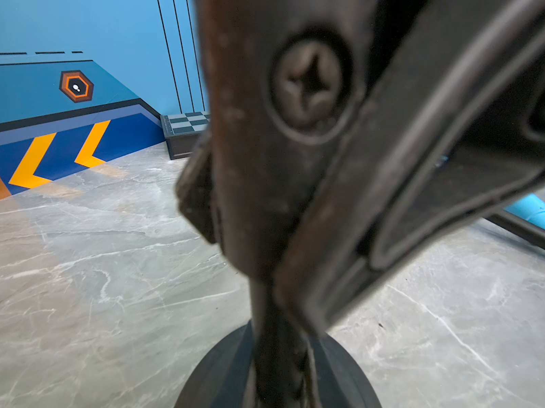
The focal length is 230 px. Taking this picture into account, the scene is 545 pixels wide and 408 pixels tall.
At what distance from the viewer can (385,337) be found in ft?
0.53

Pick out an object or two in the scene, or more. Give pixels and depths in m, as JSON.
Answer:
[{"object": "thin black post", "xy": [271, 318], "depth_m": 0.061}]

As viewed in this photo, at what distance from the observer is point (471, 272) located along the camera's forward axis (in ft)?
0.66

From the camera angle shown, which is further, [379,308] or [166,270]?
[166,270]

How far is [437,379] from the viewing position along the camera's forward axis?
139 millimetres

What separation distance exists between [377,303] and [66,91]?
511 millimetres

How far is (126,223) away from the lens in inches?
10.63

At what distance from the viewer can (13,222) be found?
275 mm

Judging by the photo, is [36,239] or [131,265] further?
[36,239]

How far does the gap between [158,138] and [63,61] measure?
187mm

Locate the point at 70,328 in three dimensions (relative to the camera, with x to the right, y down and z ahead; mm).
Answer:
(-146, 85, 173)

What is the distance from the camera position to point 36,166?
367 mm

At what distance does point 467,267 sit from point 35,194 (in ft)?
1.72

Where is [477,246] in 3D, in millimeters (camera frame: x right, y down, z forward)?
(211, 41, 228)

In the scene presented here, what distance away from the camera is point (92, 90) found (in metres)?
0.40

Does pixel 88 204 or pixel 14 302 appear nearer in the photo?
pixel 14 302

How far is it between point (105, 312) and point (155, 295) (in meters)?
0.04

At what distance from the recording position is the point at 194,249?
0.23 meters
